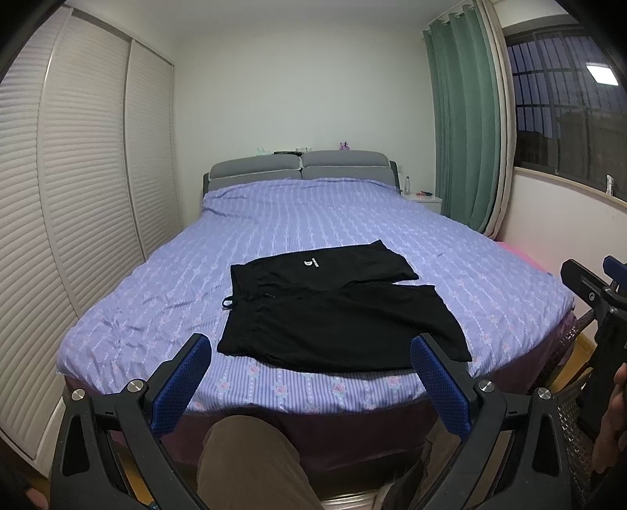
farther target (the point at <341, 116>, the bed seen at <490, 251>)	The point at <341, 116>.
the point at <256, 114> depth	2.06 m.
the point at <398, 147> depth value	2.29 m.
distance camera to the point at <162, 306>	0.57 m.
shallower of the point at <207, 187> and the point at <194, 250>	The point at <194, 250>.
camera range to the point at <393, 119>	2.16 m.
